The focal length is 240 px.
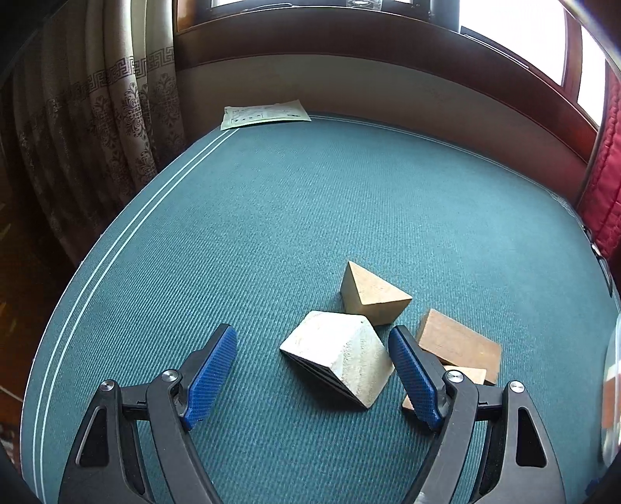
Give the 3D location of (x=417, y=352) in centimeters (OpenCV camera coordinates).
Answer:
(4.5, 3.8, 8.8)

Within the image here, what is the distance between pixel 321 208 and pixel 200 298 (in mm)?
121

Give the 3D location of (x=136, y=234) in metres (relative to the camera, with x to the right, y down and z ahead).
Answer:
(-0.159, -0.026, 0.174)

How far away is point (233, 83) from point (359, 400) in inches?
22.89

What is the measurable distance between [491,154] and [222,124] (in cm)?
54.0

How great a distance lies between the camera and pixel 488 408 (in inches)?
2.17

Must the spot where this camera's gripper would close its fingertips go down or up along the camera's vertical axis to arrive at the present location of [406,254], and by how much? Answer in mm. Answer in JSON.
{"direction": "up", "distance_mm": 41}

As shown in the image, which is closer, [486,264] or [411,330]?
[411,330]

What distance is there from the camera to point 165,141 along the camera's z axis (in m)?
0.47

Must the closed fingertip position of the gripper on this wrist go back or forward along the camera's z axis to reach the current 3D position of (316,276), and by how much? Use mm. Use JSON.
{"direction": "forward", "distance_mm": 25}

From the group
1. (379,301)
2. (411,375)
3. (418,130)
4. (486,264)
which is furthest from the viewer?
(418,130)

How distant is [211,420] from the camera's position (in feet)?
0.31

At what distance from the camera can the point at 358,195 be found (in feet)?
0.70

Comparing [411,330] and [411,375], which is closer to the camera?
[411,375]

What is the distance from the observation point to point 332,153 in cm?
26.7

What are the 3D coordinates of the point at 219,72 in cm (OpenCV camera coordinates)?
(-20.5, -42.6, 37.7)

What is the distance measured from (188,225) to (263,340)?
121 mm

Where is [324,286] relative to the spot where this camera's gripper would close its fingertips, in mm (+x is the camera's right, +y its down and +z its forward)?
(9, -20, 20)

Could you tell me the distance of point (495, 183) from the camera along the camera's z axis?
26.9 centimetres

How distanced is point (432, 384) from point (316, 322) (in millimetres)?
67

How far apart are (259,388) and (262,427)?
0.071 ft

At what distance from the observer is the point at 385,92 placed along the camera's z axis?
36.0 centimetres

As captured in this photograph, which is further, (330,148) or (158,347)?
(330,148)

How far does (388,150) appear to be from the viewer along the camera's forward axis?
28.6 centimetres

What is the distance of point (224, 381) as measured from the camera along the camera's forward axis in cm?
11.0

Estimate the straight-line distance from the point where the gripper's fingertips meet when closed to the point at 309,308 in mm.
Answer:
13

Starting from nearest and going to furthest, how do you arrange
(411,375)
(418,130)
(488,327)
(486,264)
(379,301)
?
1. (411,375)
2. (379,301)
3. (488,327)
4. (486,264)
5. (418,130)
